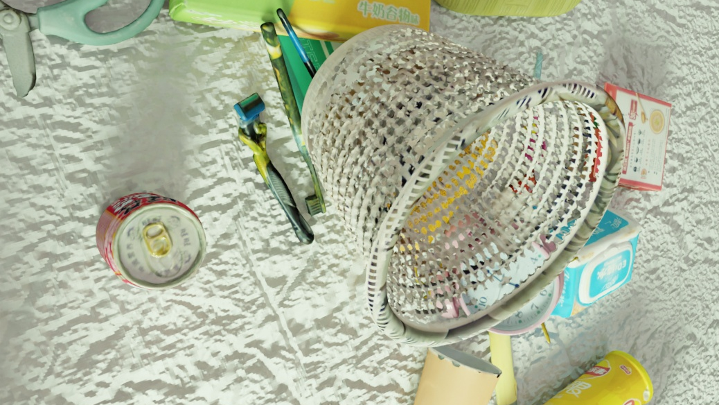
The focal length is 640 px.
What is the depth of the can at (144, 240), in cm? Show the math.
Opposite edges: (96, 240), (206, 240)
Actual span across the view ~ 8.2 cm
Span in pixels = 206 - 96 = 110 px
Distance from the camera = focal length * actual span / span in pixels = 640 * 8.2 / 110 = 47.7 cm
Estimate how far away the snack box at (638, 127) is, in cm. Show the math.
Opposite edges: (637, 93), (637, 189)
Actual span across the view ~ 11.8 cm
Span in pixels = 189 - 93 = 96 px
Distance from the camera = focal length * actual span / span in pixels = 640 * 11.8 / 96 = 78.7 cm
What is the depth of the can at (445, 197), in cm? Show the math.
Opposite edges: (493, 133), (399, 254)
Actual span across the view ~ 15.2 cm
Span in pixels = sqrt((493 - 399)**2 + (254 - 133)**2) = 153 px
Distance from the camera = focal length * actual span / span in pixels = 640 * 15.2 / 153 = 63.6 cm
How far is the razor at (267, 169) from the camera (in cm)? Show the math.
Opposite edges: (247, 96), (303, 243)
Actual span across the view ~ 13.8 cm
Span in pixels = sqrt((303 - 247)**2 + (243 - 96)**2) = 157 px
Distance from the camera = focal length * actual span / span in pixels = 640 * 13.8 / 157 = 56.3 cm
